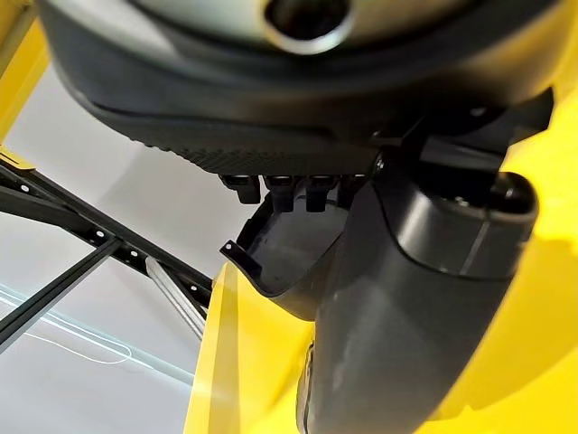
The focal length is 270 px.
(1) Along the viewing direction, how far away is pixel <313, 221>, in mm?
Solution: 183 millimetres
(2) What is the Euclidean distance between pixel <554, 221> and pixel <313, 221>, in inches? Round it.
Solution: 5 inches
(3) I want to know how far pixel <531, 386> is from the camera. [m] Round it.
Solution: 0.08 metres
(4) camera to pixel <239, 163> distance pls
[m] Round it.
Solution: 0.08 metres
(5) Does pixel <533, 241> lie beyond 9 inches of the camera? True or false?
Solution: False
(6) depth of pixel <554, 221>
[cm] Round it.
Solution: 10 centimetres
